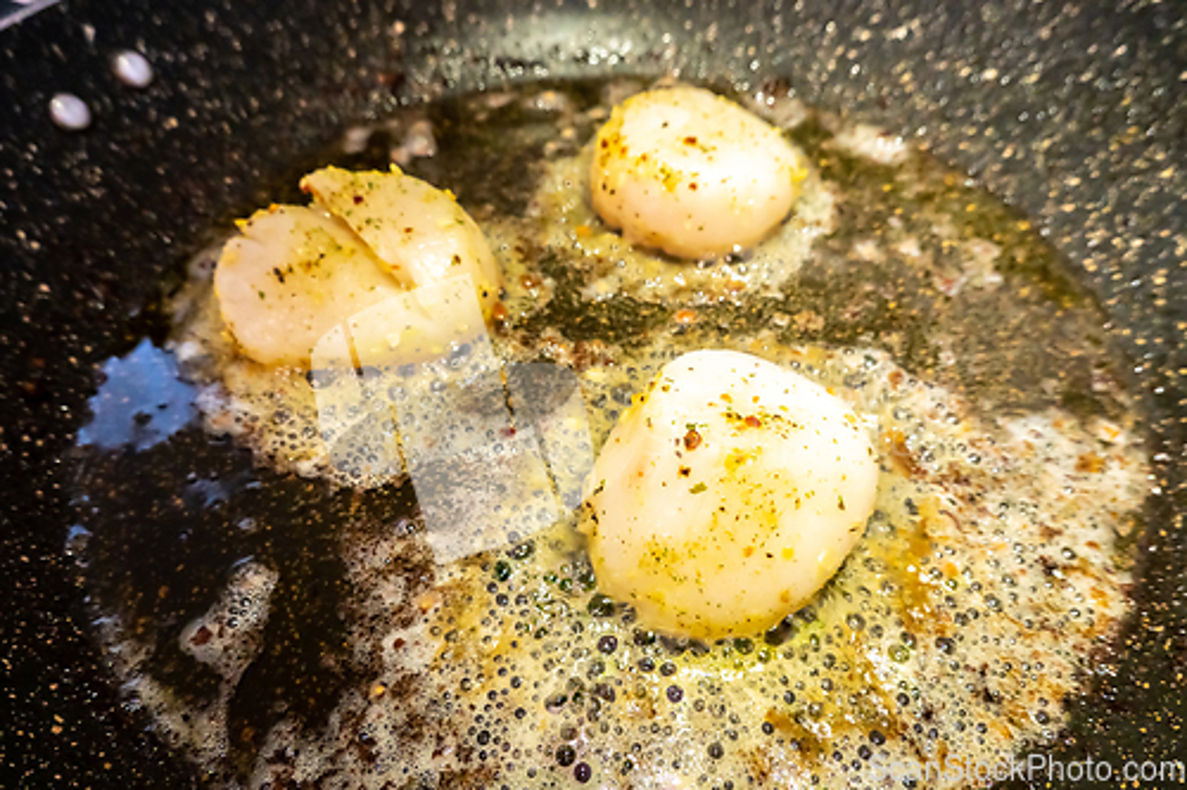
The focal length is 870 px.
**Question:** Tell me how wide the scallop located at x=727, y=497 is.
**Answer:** 4.6 cm

